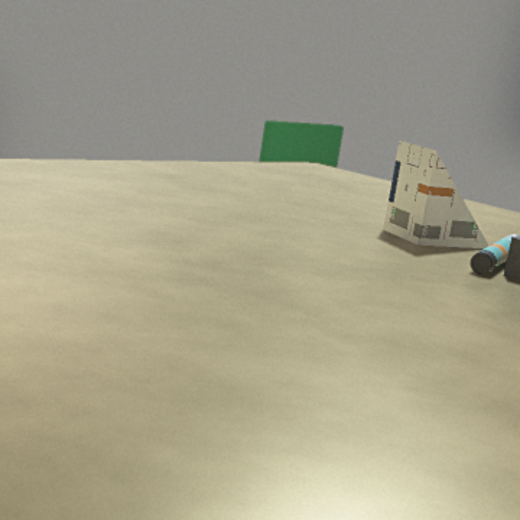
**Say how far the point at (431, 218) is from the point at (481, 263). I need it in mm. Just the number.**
82

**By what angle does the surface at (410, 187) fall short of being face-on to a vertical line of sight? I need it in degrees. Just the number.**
90

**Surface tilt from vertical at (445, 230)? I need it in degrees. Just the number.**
0

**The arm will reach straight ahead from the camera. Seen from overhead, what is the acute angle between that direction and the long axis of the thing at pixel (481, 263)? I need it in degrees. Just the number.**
24

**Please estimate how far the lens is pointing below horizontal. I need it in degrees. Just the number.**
13

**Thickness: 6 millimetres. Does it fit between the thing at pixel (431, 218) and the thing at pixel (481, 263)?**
yes

